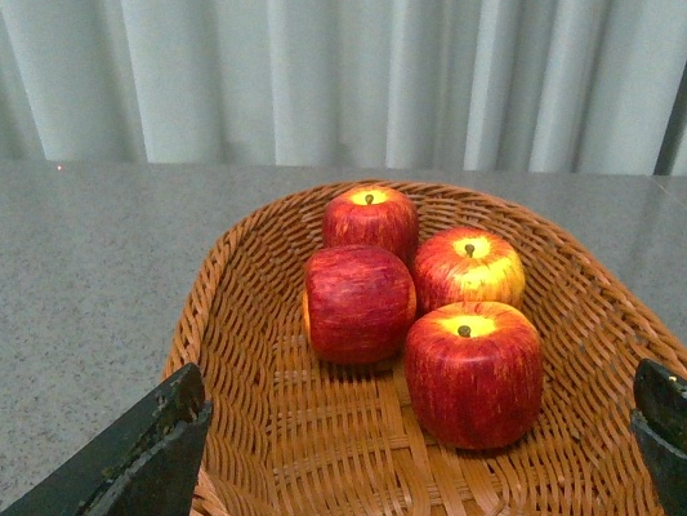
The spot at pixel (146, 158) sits six hundred ninety-two millimetres from the camera.
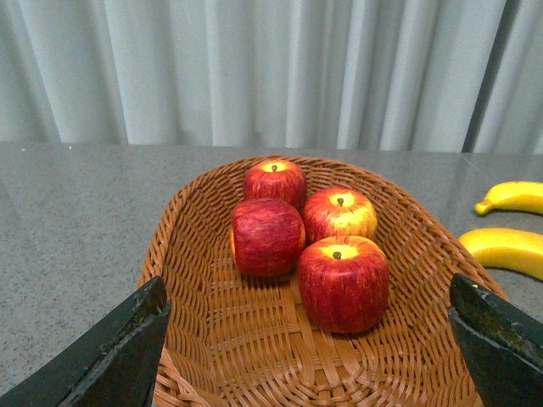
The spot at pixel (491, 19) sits five hundred forty millimetres from the camera.
